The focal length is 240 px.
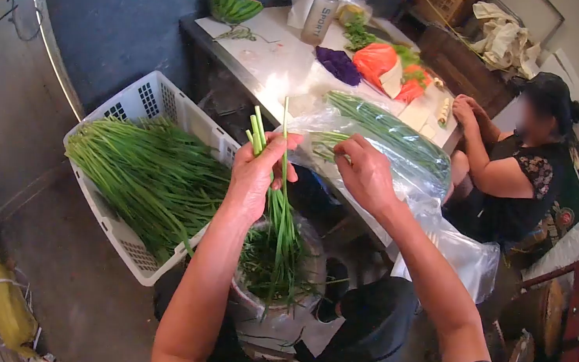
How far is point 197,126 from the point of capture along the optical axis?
570mm

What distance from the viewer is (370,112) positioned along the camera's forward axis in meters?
0.515

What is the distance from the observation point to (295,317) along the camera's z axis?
730mm

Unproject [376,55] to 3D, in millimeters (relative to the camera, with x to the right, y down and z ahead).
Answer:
(270, -391, 640)

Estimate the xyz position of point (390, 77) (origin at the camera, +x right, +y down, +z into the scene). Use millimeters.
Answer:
(302, -311, 628)

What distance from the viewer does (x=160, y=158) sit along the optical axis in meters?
0.517

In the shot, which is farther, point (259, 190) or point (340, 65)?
point (340, 65)

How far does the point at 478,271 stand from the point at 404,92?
0.653m

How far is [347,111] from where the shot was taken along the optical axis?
1.696 feet

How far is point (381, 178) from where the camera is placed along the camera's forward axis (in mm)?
330

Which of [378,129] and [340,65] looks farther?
[340,65]

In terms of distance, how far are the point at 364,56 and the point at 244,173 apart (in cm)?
58.8

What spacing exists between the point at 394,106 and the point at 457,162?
1.042ft

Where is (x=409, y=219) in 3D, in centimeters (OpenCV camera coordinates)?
(17.4, 5.6, 31.5)

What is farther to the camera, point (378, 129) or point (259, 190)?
point (378, 129)

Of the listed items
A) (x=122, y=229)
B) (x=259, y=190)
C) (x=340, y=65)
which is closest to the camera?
(x=259, y=190)

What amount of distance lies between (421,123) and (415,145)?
171 mm

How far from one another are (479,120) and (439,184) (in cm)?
53.7

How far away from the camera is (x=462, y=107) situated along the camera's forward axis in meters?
0.687

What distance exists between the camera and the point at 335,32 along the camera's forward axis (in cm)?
77.6

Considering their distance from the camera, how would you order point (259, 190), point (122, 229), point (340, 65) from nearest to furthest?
point (259, 190) → point (122, 229) → point (340, 65)

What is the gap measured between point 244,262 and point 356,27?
91.8 cm

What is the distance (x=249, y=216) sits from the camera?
0.987 feet
